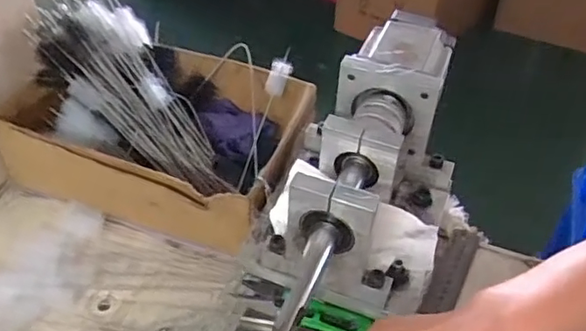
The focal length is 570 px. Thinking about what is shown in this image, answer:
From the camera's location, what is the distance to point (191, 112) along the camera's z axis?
610 millimetres

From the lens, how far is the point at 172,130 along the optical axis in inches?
23.22

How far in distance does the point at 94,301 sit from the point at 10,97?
0.230 meters

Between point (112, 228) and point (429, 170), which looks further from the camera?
point (112, 228)

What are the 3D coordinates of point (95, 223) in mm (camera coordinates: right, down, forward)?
(-195, 57, 566)

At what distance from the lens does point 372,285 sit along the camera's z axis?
16.55 inches

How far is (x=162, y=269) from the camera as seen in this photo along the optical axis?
545mm

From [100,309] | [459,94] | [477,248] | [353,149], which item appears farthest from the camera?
[459,94]

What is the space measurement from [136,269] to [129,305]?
1.55 inches

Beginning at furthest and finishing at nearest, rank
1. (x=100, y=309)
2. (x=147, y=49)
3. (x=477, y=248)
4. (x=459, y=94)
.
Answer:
1. (x=459, y=94)
2. (x=147, y=49)
3. (x=477, y=248)
4. (x=100, y=309)

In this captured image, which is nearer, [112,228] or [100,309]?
[100,309]

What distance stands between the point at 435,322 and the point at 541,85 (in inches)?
54.33

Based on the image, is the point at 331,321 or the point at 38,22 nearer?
the point at 331,321

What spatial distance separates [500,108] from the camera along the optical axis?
1597 mm

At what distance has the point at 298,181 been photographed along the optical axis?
1.283ft

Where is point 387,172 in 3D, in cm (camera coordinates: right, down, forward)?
(7.2, 0.5, 43.4)

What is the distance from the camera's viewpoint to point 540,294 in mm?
342

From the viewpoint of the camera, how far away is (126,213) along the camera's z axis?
0.573m

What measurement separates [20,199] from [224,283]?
242 mm

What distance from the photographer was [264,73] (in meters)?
0.625

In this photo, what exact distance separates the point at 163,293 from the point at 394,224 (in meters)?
0.222

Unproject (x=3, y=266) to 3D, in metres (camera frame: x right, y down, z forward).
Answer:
(-0.259, 0.090, 0.515)
